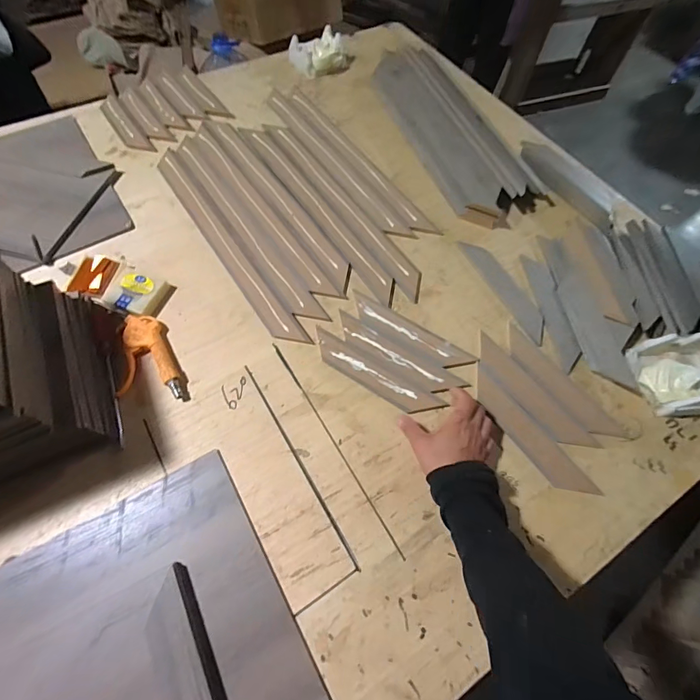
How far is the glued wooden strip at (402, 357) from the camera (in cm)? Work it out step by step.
Edge pixels: (339, 313), (467, 386)
Real size: about 22.1 cm
Size in pixels = sqrt((467 - 339)^2 + (386 - 313)^2) = 147 px
Focal length: about 380 px
Depth = focal length * real size / size in pixels = 380 * 22.1 / 147 = 57.1 cm
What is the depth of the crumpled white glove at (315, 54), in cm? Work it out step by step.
Edge pixels: (289, 61), (344, 44)
Real size: about 13.9 cm
Size in pixels = sqrt((344 - 289)^2 + (61 - 44)^2) = 58 px
Depth = focal length * real size / size in pixels = 380 * 13.9 / 58 = 91.1 cm
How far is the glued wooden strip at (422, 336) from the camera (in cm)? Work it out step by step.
Edge pixels: (355, 297), (474, 363)
Real size: about 21.4 cm
Size in pixels = sqrt((474 - 355)^2 + (363 - 297)^2) = 136 px
Depth = focal length * real size / size in pixels = 380 * 21.4 / 136 = 59.8 cm
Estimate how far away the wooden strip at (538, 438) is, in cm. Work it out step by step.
Edge pixels: (478, 365), (597, 495)
Real size: about 25.0 cm
Size in pixels = sqrt((597 - 478)^2 + (495 - 365)^2) = 176 px
Depth = focal length * real size / size in pixels = 380 * 25.0 / 176 = 54.0 cm
